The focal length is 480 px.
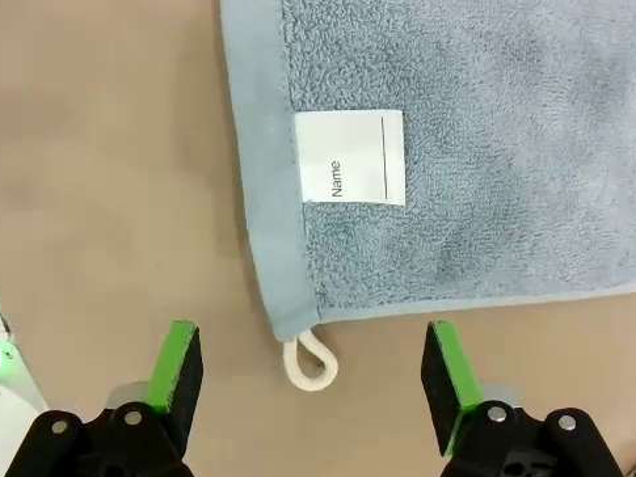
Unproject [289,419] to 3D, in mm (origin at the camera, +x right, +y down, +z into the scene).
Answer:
(-13, 85, 211)

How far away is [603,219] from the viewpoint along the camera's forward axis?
16.4 centimetres

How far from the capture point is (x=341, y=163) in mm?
151

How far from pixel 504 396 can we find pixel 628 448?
240 millimetres

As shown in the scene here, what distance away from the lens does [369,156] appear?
0.15 meters

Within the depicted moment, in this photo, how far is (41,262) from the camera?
0.548 ft

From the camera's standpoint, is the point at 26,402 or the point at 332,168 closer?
the point at 332,168

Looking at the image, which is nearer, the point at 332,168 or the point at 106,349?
the point at 332,168

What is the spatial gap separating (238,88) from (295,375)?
0.11 meters

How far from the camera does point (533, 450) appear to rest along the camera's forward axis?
0.297ft

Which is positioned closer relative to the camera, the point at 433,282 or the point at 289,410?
the point at 433,282

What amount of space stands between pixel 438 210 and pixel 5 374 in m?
0.42

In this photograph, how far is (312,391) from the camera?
7.92 inches

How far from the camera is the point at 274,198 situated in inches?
6.17

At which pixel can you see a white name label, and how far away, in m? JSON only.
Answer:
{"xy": [350, 156], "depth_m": 0.151}

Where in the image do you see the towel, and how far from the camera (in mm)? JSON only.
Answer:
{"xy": [505, 66], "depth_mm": 137}

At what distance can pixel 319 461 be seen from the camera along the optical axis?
0.23 m

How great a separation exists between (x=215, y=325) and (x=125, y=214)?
56mm

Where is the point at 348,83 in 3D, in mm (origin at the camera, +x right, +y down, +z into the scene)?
(9, -47, 139)
